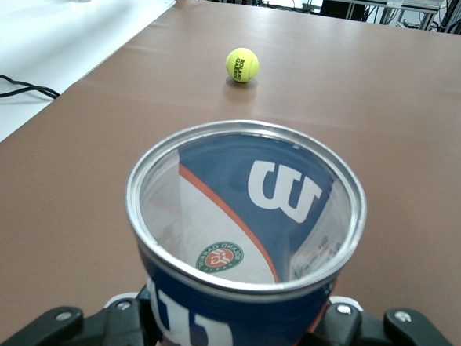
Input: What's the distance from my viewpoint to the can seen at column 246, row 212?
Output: 6.0 inches
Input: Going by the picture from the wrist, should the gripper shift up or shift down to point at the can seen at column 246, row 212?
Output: up
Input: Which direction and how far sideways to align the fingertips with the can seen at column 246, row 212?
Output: right 0.3 inches
